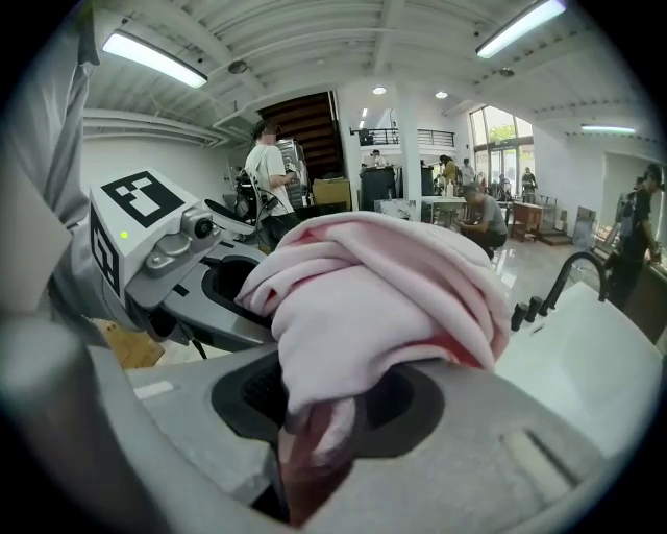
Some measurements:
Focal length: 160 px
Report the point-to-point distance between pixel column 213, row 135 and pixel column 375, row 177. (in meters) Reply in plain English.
The segment joining pixel column 213, row 135 and pixel column 375, row 177 has a length of 3.08 m.
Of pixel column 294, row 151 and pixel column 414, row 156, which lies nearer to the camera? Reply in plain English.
In the comparison between pixel column 294, row 151 and pixel column 414, row 156, the closer to the camera is pixel column 414, row 156.
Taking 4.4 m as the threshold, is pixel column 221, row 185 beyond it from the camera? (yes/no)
no
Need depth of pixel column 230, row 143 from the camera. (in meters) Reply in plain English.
The estimated depth of pixel column 230, row 143 from the camera is 2.76 m.
